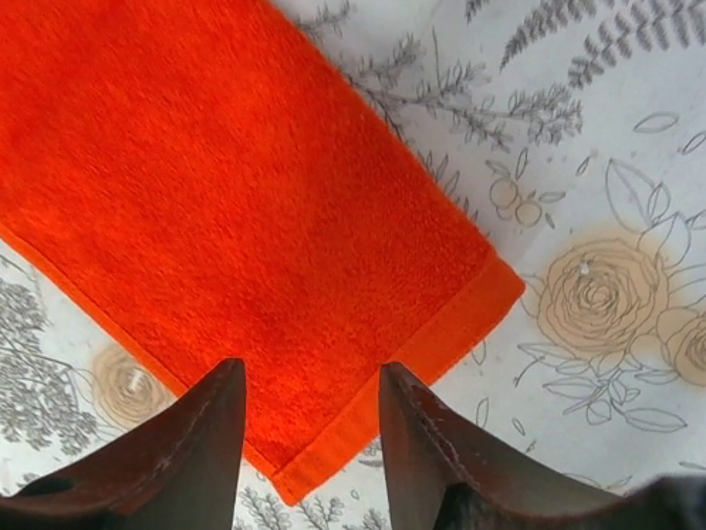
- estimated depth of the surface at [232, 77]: 19.9 centimetres
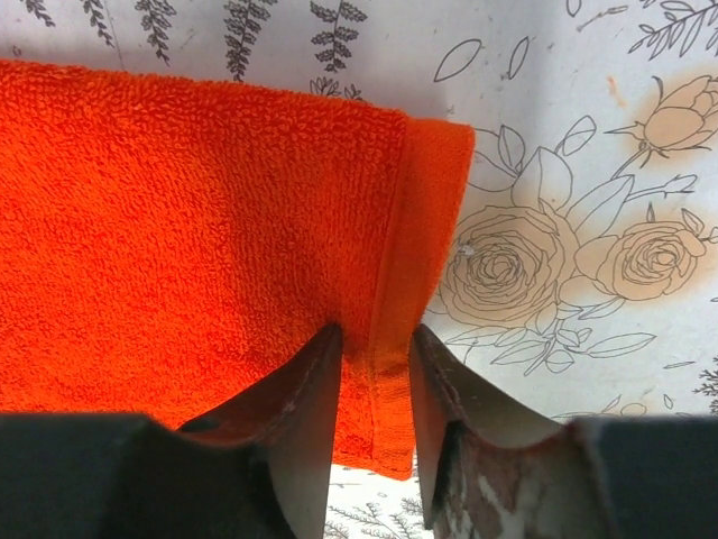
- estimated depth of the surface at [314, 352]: 11.5 centimetres
